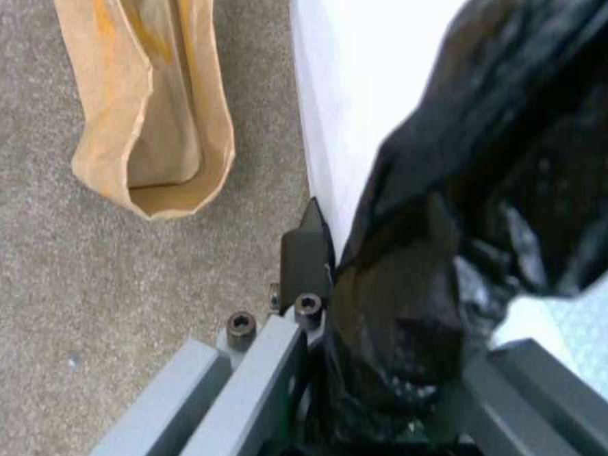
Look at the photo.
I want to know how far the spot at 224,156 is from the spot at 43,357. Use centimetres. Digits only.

16.9

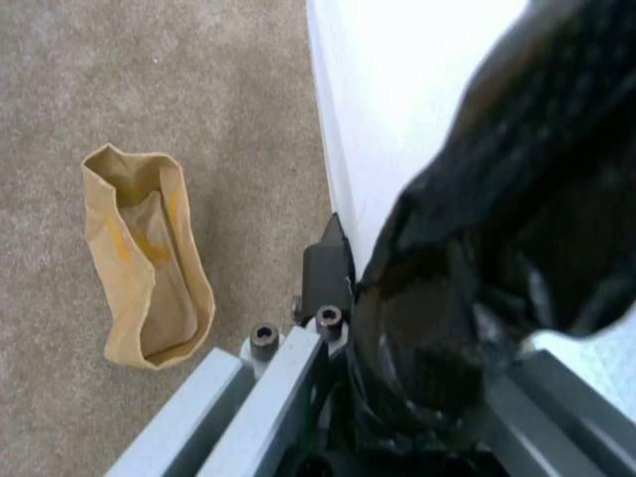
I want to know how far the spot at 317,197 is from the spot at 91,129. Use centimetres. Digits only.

28.5

